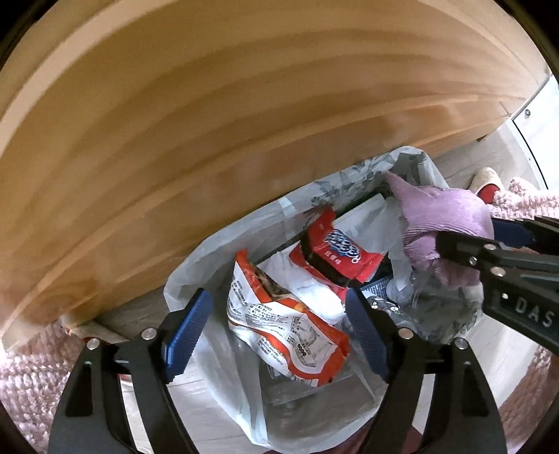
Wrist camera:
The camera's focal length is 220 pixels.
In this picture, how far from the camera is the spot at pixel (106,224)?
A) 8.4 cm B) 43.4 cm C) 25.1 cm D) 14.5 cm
A
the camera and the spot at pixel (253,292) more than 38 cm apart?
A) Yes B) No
B
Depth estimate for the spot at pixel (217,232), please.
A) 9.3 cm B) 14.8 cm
B
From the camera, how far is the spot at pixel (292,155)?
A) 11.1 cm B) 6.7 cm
A
